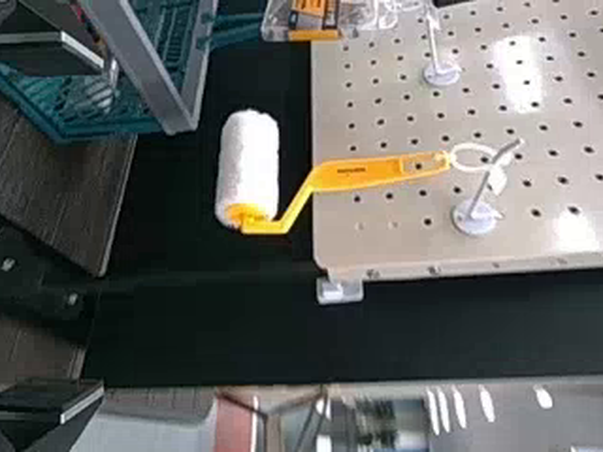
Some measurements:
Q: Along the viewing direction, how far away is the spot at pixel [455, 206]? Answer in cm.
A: Seen from the camera, the spot at pixel [455, 206] lies at a depth of 34.9 centimeters.
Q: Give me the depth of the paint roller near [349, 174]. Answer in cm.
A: In this image, the depth of the paint roller near [349, 174] is roughly 28.3 centimeters.
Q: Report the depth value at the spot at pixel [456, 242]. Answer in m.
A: From the lens, the spot at pixel [456, 242] is about 0.334 meters away.
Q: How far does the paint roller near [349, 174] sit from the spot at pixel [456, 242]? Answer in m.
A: Going straight from the spot at pixel [456, 242] to the paint roller near [349, 174] covers 0.118 meters.
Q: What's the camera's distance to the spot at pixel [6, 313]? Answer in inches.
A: The distance between the lens and the spot at pixel [6, 313] is 14.0 inches.
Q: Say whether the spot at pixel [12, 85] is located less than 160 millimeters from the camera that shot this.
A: no
